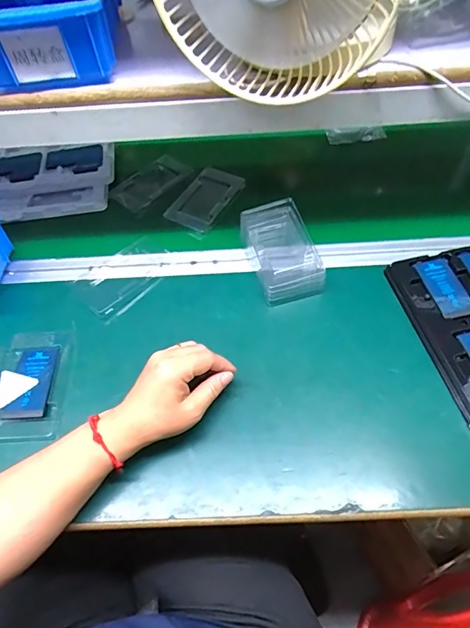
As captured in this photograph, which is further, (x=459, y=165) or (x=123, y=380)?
(x=459, y=165)

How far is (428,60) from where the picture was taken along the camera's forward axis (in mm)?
409

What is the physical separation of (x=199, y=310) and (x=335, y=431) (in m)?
0.21

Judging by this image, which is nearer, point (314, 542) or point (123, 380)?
point (123, 380)

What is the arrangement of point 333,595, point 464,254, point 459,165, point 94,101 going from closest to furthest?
point 94,101 → point 464,254 → point 459,165 → point 333,595

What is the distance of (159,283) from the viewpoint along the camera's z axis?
1.824 ft

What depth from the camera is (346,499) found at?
40.5 cm

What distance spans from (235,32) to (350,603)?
43.04 inches

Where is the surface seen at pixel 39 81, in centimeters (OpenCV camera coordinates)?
(-18.3, -21.8, 39.7)

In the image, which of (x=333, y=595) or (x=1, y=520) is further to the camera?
(x=333, y=595)

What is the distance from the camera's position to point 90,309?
0.54 meters

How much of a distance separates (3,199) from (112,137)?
304 mm

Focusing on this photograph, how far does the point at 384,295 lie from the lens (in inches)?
20.31

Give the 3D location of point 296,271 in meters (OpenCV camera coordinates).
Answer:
(0.075, -0.052, 0.526)

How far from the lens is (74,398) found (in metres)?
0.47

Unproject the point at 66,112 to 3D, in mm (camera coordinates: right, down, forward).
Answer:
(-167, -200, 421)

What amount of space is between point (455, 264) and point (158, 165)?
0.47 m

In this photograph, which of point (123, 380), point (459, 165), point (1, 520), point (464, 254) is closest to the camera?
point (1, 520)

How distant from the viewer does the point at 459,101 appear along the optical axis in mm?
419

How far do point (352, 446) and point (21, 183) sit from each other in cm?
61.0

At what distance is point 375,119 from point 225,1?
184 mm

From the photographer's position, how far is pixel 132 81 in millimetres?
433

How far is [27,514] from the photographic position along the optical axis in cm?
36.1
